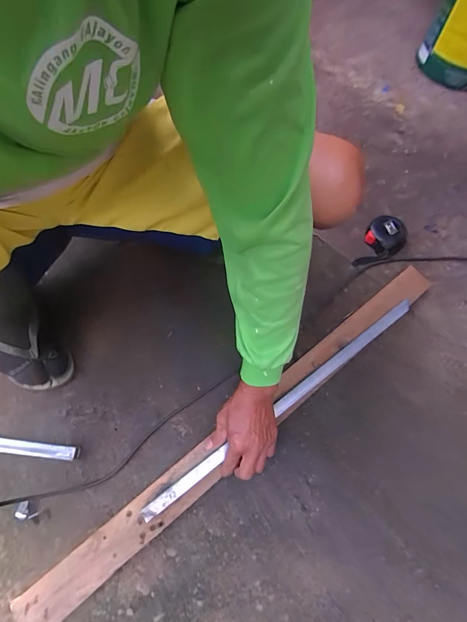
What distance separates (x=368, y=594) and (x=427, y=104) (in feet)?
3.82

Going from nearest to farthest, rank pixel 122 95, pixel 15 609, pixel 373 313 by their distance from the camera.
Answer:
pixel 122 95 → pixel 15 609 → pixel 373 313

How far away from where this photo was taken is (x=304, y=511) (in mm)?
515

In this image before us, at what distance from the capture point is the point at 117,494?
0.51 m

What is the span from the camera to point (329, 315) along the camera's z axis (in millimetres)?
648

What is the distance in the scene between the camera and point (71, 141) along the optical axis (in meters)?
0.27

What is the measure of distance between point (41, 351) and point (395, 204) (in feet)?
3.05

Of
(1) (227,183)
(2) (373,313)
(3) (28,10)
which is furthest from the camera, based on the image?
(2) (373,313)

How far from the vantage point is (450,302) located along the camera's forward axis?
664 mm

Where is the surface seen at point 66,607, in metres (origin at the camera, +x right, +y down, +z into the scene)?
(-0.233, 0.414, 0.442)

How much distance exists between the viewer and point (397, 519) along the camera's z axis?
0.51m

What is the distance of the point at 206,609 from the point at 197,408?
282 mm

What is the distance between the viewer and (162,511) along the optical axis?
1.568 feet

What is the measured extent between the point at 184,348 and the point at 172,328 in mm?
50

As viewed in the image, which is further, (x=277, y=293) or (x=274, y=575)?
(x=274, y=575)

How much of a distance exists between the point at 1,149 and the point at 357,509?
2.137 feet

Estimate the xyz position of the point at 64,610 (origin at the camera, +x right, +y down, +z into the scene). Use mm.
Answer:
(-234, 416, 440)

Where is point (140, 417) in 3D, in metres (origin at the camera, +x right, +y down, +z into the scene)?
(-0.165, 0.187, 0.558)

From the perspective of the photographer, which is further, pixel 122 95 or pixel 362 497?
pixel 362 497

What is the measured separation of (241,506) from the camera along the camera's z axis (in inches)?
20.11

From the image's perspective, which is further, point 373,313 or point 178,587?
point 373,313

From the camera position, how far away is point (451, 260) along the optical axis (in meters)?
0.74

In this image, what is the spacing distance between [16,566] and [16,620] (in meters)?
0.06
